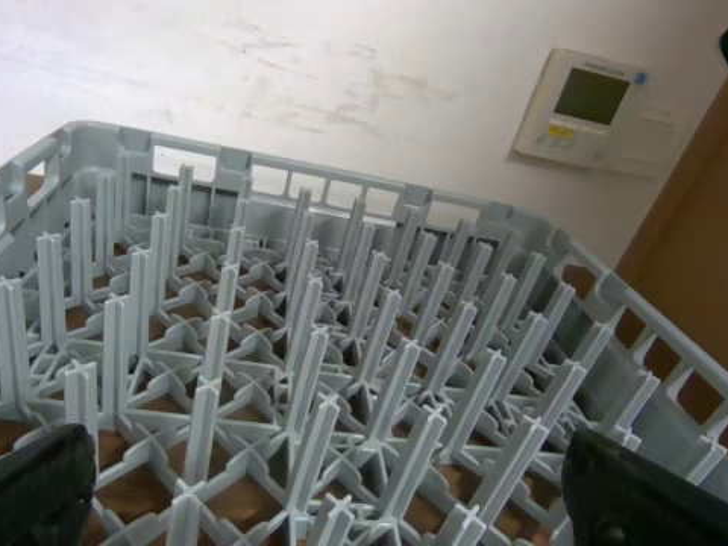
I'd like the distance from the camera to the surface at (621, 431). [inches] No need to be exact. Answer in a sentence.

The depth of the surface at (621, 431) is 14 in.

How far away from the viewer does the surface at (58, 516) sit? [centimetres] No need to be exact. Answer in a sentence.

From the lens, the surface at (58, 516) is about 8 cm away.

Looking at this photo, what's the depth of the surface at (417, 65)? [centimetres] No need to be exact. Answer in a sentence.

The z-distance from the camera to the surface at (417, 65) is 58 cm.

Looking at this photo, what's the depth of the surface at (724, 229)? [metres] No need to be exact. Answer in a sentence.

The surface at (724, 229) has a depth from the camera of 0.65 m.

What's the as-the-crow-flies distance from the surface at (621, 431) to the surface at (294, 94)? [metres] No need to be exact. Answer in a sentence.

Between the surface at (621, 431) and the surface at (294, 94), the distance is 0.46 m.

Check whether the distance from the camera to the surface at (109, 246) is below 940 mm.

yes

